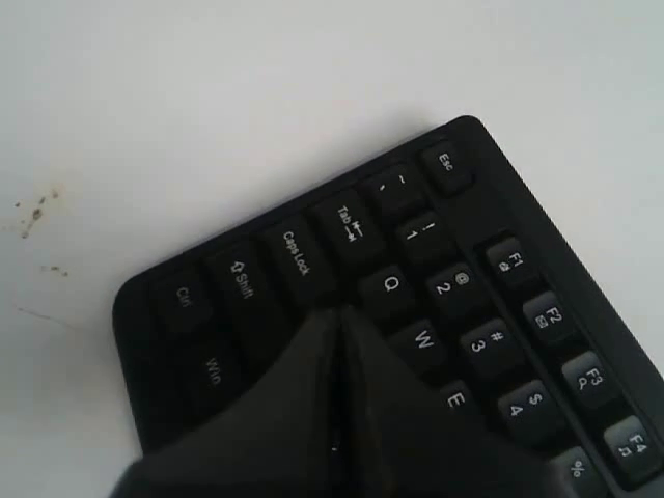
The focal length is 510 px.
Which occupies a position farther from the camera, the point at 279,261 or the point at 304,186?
the point at 304,186

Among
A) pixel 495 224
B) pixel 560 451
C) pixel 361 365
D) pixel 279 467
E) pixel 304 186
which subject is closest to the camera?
pixel 279 467

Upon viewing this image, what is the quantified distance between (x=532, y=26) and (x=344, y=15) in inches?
2.98

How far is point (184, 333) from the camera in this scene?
156 mm

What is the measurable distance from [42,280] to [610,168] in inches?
8.11

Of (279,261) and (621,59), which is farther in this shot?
(621,59)

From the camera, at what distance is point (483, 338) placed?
0.484 ft

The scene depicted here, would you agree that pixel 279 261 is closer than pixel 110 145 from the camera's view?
Yes

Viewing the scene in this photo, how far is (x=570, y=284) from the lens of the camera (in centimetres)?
15.3

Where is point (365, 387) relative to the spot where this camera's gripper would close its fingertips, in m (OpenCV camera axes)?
(0.004, -0.009, -0.040)

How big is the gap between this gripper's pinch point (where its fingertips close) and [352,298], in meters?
0.038

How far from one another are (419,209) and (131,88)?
5.07 inches

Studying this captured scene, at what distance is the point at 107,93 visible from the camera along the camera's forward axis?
0.684 feet

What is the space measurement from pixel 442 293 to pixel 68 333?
0.126 m

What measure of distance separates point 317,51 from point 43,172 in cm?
11.7

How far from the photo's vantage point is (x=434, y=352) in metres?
0.148

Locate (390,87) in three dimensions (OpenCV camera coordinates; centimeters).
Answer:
(2.3, -5.5, 20.1)

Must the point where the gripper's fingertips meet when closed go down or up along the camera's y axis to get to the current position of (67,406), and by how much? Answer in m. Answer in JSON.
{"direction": "down", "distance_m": 0.024}

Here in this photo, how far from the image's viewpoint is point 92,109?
0.677 feet

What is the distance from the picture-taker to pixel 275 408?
0.072 m

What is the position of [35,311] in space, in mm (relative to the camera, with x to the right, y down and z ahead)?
(-103, 29, 180)

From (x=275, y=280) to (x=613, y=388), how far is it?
0.328ft

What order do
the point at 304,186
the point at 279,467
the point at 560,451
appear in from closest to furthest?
the point at 279,467 → the point at 560,451 → the point at 304,186

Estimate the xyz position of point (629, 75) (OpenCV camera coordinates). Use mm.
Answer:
(113, -58, 196)

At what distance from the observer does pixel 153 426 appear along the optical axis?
152 millimetres

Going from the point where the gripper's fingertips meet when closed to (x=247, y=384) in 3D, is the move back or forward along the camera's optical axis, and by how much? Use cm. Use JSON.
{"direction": "forward", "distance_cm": 2.9}

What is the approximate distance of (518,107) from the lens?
0.194 metres
